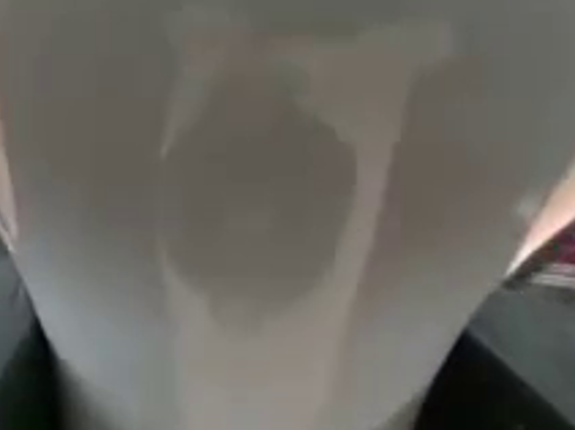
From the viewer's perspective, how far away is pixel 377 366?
7.5 centimetres

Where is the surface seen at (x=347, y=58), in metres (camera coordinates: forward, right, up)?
(0.055, 0.004, 0.010)

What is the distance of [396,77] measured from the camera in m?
0.056

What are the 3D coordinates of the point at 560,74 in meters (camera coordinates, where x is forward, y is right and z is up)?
(0.058, 0.017, 0.009)

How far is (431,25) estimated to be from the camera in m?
0.054

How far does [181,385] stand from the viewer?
0.240ft

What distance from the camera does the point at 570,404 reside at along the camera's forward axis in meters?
0.070

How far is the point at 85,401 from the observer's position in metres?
0.077

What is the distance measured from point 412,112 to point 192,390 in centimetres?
3.0

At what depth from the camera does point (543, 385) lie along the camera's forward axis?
73 mm

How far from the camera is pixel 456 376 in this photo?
8.3 cm

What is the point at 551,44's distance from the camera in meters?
0.056

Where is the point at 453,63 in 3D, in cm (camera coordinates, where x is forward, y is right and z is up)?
(5.6, 1.0, 1.0)
